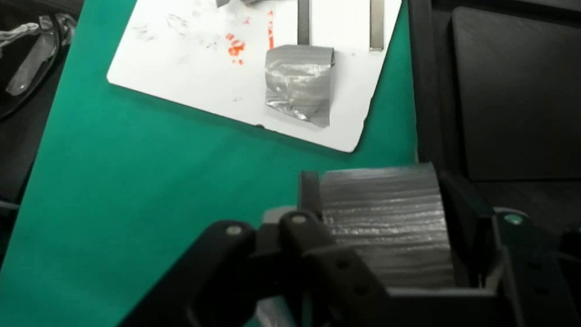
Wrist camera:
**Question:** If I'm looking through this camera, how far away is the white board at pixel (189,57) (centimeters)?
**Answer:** Approximately 32.9cm

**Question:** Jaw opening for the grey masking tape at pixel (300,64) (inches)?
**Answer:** Approximately 1.9in

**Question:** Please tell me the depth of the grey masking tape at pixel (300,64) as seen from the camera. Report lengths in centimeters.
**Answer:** Approximately 30.1cm

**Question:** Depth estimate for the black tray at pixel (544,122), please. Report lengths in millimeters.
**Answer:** Approximately 268mm

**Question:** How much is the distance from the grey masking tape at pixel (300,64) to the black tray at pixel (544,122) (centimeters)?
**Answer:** Approximately 16.4cm

